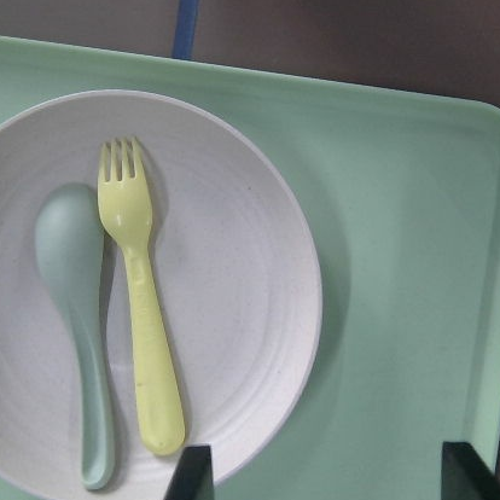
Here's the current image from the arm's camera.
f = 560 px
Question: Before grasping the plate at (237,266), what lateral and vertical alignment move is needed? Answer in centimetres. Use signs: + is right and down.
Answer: -3.5, -4.8

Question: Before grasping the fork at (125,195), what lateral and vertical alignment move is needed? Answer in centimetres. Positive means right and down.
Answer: -8.4, -8.1

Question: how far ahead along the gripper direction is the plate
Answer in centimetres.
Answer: 10.9

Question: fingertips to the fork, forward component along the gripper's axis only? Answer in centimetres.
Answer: 9.9

